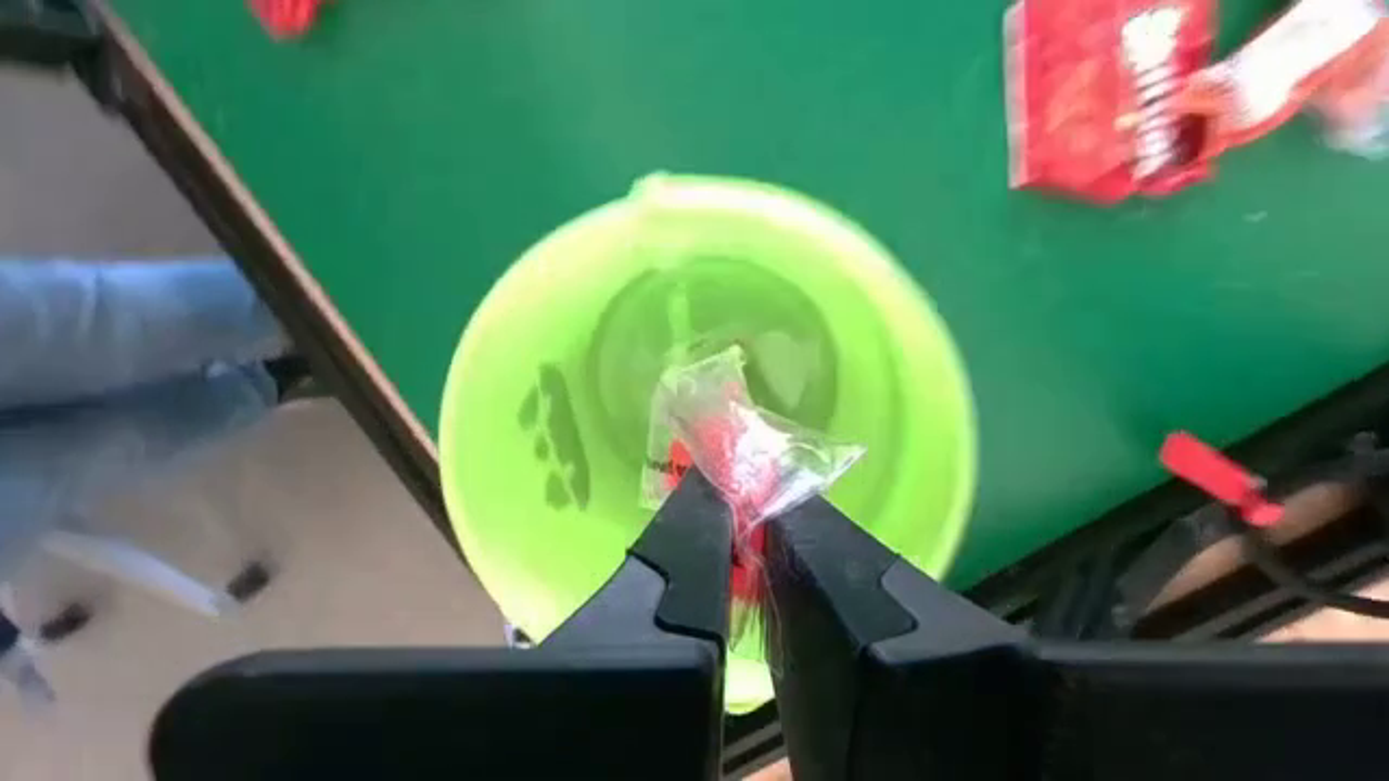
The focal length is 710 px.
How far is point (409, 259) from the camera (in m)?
0.30
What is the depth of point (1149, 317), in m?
0.29
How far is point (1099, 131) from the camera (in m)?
0.27
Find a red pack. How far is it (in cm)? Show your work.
Location: (1107, 55)
Edge pixels: (1008, 100), (1175, 100)
Apparent size = 1175 - 1008 = 167 px
Real size ≈ 5.9 cm
Depth = focal length · real size / apparent size = 710 · 5.9 / 167 = 25.1 cm
